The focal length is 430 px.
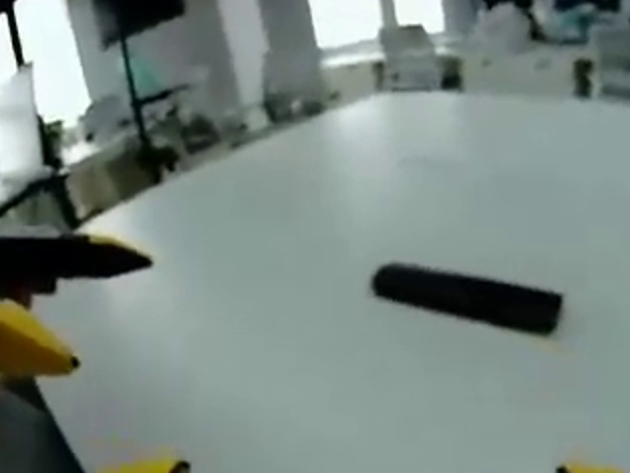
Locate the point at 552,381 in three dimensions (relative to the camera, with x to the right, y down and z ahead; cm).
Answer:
(14.2, 8.8, 21.9)

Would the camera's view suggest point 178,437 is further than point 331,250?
No

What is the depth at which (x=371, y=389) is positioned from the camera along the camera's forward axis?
0.831ft

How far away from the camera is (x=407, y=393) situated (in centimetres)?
24.4

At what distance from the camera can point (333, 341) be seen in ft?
1.001

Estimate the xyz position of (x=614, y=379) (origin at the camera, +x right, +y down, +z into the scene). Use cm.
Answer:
(18.1, 8.7, 20.3)

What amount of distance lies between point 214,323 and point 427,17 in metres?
5.629

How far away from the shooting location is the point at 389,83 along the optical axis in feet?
10.052

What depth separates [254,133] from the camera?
2.428 metres

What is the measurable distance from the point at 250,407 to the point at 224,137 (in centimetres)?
236.9

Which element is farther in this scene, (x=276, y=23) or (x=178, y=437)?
(x=276, y=23)

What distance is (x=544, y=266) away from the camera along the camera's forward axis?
12.75 inches

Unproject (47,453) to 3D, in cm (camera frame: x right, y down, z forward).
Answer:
(-21.0, 15.9, 24.7)

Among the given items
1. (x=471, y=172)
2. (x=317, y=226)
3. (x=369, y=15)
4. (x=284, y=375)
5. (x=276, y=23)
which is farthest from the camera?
(x=369, y=15)

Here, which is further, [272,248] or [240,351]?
[272,248]

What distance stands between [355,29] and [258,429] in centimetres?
486.6

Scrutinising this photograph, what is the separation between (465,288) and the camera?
302 millimetres

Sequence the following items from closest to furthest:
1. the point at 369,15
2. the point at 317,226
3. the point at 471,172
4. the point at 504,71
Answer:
the point at 317,226 < the point at 471,172 < the point at 504,71 < the point at 369,15

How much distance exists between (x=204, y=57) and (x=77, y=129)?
5.839 feet

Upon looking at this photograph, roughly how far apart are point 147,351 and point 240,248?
0.567ft

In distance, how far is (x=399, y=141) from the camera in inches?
29.49

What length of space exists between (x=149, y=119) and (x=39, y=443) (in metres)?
2.131

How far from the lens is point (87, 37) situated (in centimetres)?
311.2
